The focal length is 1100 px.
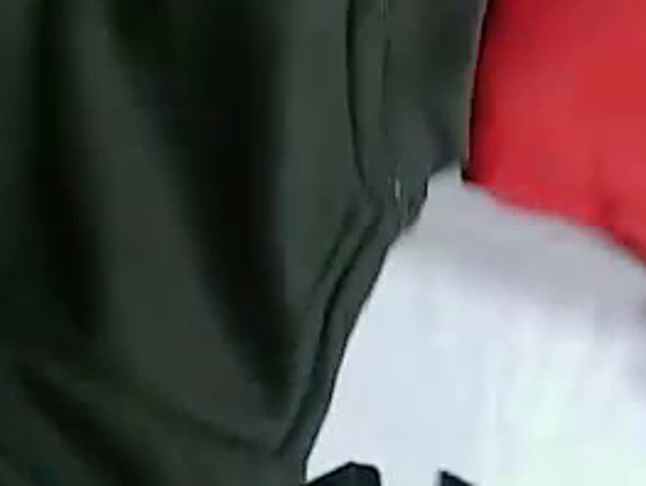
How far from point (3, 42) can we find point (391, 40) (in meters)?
0.079

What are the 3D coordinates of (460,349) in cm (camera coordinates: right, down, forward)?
(3.1, 2.4, 24.8)

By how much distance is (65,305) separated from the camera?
23.5 cm

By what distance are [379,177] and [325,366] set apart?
1.70 inches

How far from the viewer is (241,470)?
23.7 cm

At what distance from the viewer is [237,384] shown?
0.238 meters

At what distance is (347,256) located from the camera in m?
0.243

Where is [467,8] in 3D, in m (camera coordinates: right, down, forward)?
(0.031, -0.050, 0.242)

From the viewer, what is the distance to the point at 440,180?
9.90 inches

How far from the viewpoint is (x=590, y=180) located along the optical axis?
8.95 inches

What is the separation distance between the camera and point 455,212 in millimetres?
251

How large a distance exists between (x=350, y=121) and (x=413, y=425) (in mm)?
68

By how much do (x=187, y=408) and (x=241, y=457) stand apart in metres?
0.016

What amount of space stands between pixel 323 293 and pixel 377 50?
0.053 metres

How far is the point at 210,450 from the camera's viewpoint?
0.774ft

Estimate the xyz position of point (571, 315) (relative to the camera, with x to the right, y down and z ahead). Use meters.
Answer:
(0.058, 0.017, 0.253)

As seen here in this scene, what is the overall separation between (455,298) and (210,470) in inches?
2.60

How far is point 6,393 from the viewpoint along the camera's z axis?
23.2cm
